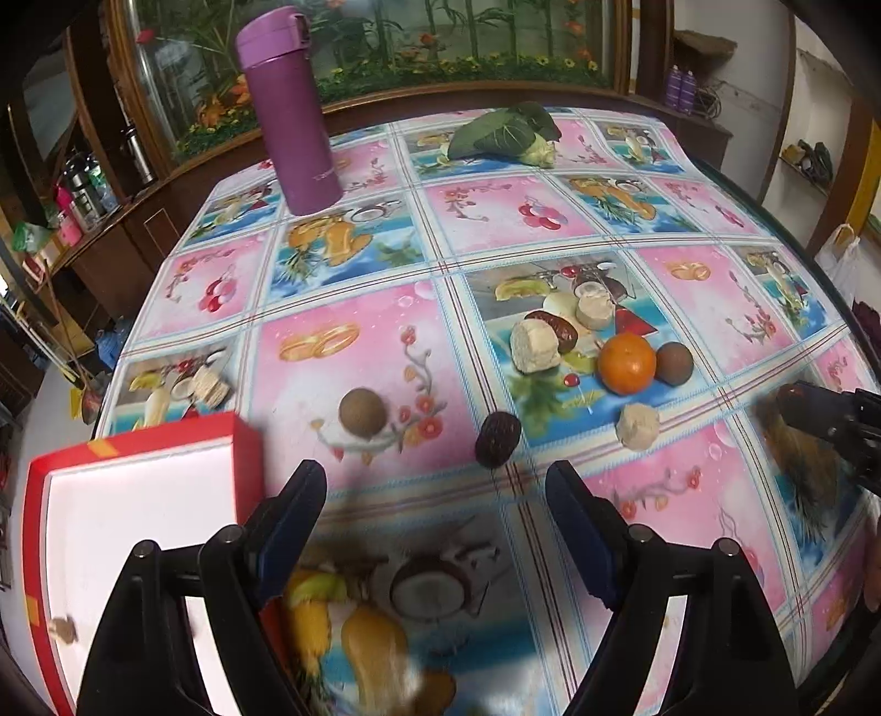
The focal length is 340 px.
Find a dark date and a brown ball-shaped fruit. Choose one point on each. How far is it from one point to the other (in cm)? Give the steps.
Dark date: pixel (497, 439), depth ≈ 14.4 cm
Brown ball-shaped fruit: pixel (362, 412), depth ≈ 15.5 cm
Difference across the image ≈ 6.2 cm
Depth difference = 15.5 - 14.4 = 1.1 cm
Distance = √(difference across the image² + depth difference²) = √(6.2² + 1.1²) = 6.3 cm
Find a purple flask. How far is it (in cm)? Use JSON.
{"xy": [292, 110], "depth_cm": 21.7}
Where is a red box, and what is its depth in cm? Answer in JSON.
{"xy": [243, 441], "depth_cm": 14.0}
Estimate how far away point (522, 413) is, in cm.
16.4
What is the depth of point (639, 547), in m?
0.064
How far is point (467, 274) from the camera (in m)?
0.223
